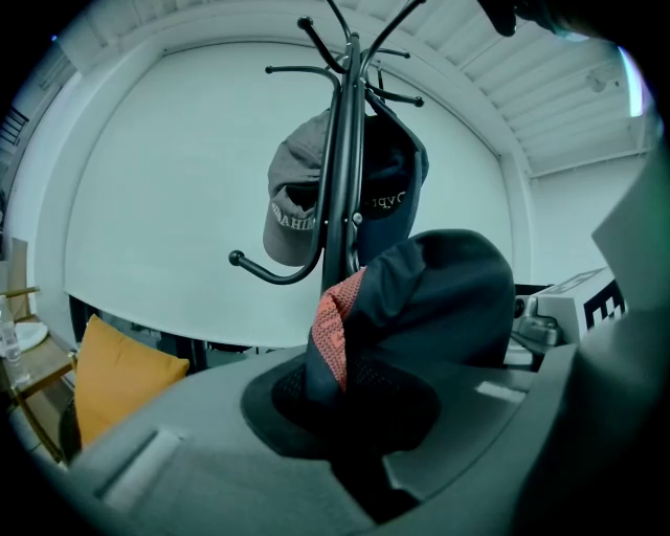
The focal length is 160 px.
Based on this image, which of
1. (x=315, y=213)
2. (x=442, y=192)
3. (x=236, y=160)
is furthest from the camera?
(x=442, y=192)

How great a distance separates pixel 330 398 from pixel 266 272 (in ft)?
0.479

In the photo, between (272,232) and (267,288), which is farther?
(267,288)

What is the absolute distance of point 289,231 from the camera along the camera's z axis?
22.6 centimetres

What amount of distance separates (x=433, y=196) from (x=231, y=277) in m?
0.987

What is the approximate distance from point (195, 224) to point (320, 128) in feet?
1.684

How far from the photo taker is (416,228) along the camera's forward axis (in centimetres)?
67.6

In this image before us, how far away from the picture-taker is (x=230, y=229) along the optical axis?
458 mm

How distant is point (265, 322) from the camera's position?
0.485 meters

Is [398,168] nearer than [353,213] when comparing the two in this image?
No

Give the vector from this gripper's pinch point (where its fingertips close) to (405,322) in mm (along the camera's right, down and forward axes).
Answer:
(42, -13, -8)

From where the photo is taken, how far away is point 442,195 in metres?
0.744

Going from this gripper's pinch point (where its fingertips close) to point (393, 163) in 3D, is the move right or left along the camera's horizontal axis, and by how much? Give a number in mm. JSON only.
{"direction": "right", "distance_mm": 69}

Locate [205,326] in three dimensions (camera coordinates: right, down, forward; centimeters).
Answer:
(-43.6, 20.5, 42.4)

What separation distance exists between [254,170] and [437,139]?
111.7 cm

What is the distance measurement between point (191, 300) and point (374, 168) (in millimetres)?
633

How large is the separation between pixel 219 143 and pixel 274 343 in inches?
30.63

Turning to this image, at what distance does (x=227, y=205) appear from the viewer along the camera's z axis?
0.454 metres

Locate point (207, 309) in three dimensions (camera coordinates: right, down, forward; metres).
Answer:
(-0.422, 0.146, 0.430)

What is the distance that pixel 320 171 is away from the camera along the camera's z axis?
175mm

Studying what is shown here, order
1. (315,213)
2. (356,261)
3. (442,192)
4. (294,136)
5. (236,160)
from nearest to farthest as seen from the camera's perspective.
(356,261), (315,213), (294,136), (236,160), (442,192)

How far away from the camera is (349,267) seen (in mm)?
148

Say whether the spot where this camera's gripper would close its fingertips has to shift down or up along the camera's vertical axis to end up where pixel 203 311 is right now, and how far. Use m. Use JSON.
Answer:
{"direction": "down", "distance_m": 0.100}

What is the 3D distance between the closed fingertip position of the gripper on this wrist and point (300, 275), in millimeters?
90

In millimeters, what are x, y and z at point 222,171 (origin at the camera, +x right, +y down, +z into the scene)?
(-404, -338, 444)

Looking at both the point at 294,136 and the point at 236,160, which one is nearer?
the point at 294,136

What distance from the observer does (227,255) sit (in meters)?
0.455
